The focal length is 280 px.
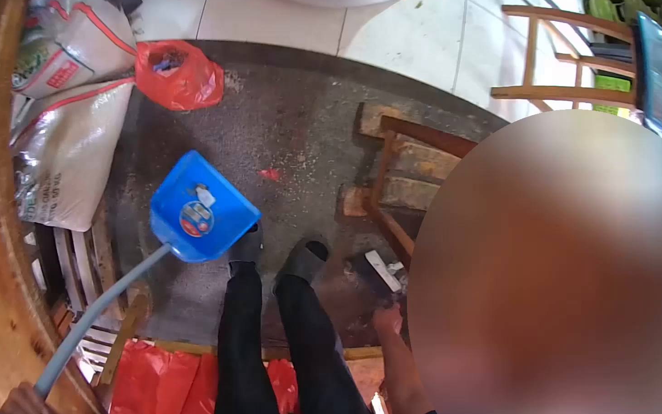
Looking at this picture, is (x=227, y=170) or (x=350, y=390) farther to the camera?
(x=227, y=170)

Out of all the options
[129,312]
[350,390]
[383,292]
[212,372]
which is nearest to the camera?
[350,390]

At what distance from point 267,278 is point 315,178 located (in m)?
0.407

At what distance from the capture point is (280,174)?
0.864 metres

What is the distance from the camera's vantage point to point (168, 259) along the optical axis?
0.884m

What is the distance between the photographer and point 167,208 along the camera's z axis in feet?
2.070

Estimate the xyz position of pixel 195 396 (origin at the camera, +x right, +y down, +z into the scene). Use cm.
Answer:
(-33.8, 47.1, 52.1)

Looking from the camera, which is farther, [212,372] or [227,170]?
[227,170]

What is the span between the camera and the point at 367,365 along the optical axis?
97.5 centimetres

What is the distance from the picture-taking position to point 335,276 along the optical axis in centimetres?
101.1

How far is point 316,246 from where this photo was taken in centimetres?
94.3

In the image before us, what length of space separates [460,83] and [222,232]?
88.3 centimetres

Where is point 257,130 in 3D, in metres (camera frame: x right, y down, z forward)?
(-0.216, -0.232, 0.795)

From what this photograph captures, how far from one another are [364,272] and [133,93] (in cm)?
103.2

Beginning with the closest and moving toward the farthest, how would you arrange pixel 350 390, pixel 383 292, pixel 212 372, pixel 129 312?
1. pixel 350 390
2. pixel 212 372
3. pixel 129 312
4. pixel 383 292

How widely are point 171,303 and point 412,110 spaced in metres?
1.148

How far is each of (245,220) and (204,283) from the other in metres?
0.439

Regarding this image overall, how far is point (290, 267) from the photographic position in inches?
38.13

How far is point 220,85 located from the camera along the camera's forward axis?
676 millimetres

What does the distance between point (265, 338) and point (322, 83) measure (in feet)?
3.308

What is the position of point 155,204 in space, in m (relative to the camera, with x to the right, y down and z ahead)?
(-0.441, -0.015, 0.605)

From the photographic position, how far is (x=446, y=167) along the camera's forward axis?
0.776m
